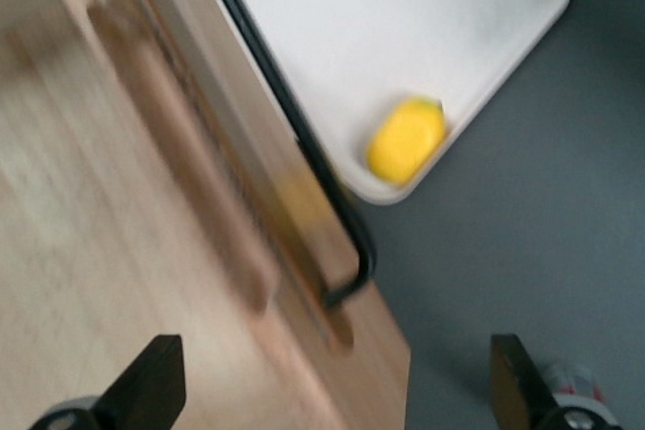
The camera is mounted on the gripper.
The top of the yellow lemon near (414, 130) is five centimetres above the table.
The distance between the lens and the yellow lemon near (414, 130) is forty-three centimetres.
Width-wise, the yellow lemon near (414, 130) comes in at five centimetres.
